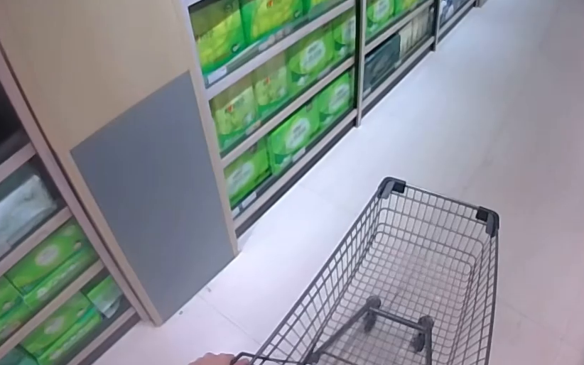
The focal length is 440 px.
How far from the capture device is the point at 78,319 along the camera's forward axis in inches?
59.68

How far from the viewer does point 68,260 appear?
53.63 inches

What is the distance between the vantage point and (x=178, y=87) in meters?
1.271

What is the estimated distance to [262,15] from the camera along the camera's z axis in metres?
1.629

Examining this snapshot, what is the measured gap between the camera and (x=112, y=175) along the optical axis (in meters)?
1.223

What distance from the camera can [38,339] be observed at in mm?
1396

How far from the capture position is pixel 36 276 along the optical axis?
50.00 inches

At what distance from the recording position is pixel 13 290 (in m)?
1.218
